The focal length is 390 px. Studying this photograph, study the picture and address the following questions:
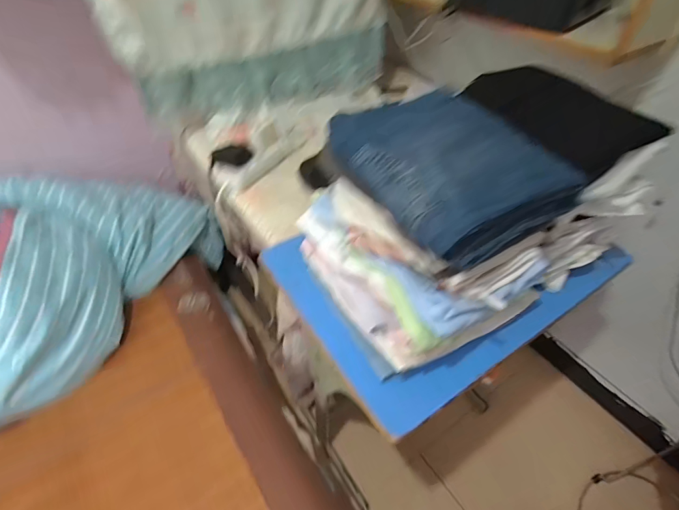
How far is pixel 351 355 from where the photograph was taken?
57.3cm

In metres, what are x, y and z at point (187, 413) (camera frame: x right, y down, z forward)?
(-0.327, 0.341, 0.842)

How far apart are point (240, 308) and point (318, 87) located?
0.874 metres

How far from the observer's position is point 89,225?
102.0 cm

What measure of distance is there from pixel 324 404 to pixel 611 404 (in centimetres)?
101.0

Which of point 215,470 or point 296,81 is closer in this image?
point 215,470

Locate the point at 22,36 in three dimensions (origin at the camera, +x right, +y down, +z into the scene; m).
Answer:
(-0.788, -0.542, 0.971)

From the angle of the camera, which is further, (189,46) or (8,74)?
(8,74)

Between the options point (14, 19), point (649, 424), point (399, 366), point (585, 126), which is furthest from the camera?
point (649, 424)

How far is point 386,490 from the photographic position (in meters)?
1.104

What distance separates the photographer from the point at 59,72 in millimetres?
1057

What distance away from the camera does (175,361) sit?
3.016 ft

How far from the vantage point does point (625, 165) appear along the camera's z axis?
0.572 metres

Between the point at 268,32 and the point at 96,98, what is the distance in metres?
0.572

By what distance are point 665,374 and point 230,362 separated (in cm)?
122.6

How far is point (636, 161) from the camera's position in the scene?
1.867 ft

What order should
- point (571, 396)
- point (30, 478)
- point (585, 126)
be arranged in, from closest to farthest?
point (585, 126) < point (30, 478) < point (571, 396)

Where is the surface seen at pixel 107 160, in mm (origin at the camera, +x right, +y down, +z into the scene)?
(-724, -294, 1218)

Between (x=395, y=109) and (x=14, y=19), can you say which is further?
(x=14, y=19)

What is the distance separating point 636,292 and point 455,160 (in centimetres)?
98.1

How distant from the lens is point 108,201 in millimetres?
1086

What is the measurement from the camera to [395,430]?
50.9 centimetres

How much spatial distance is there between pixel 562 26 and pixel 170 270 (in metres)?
1.115
